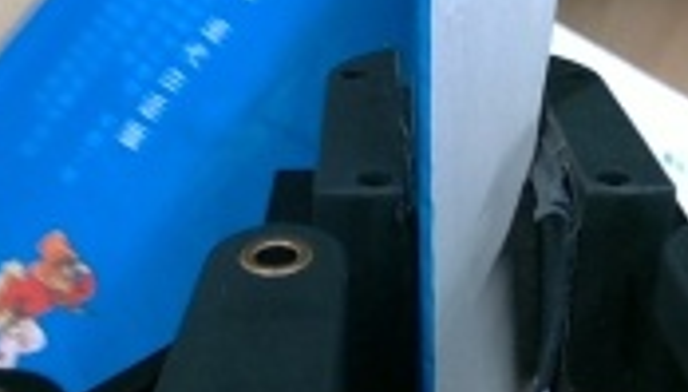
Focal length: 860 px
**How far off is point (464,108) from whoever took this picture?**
I'd say 8.4 cm.

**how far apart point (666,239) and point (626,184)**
Around 0.6 cm, point to point.

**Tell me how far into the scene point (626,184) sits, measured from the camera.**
Estimated at 8.1 cm.

